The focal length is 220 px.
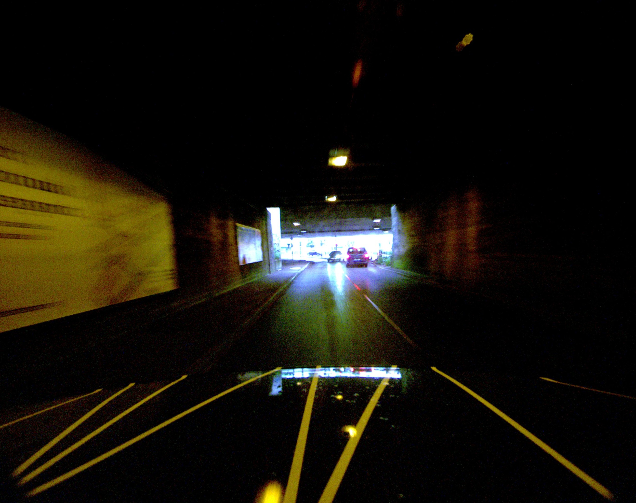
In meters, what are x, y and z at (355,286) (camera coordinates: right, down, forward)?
(1.70, 1.51, 10.59)

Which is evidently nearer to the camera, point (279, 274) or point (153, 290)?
point (153, 290)

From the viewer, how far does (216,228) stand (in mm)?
7747

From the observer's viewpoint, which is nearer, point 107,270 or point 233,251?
point 107,270

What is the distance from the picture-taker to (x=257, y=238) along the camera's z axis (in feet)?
40.5

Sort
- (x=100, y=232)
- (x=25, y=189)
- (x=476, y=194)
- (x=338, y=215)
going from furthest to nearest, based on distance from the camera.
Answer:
(x=338, y=215), (x=476, y=194), (x=100, y=232), (x=25, y=189)

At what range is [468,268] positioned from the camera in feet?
25.3

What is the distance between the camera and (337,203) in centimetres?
1406

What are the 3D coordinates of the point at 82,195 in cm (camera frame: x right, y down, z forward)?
(-356, -88, 336)

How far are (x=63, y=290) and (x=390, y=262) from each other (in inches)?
618

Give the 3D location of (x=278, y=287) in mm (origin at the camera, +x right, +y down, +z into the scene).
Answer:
(-1731, 1444, 9498)

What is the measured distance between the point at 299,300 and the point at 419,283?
5810 mm

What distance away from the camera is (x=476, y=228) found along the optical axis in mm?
7349

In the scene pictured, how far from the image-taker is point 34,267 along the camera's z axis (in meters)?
2.75

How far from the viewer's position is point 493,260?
6574 millimetres

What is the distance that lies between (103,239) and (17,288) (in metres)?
1.24

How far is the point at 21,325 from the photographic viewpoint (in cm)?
259

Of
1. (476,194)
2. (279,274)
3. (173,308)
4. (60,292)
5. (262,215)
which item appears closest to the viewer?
(60,292)

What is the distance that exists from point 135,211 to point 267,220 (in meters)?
10.4

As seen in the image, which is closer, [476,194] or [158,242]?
[158,242]

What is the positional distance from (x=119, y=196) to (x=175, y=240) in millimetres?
1667

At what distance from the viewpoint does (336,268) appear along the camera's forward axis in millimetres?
20663

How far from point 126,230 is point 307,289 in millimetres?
6864
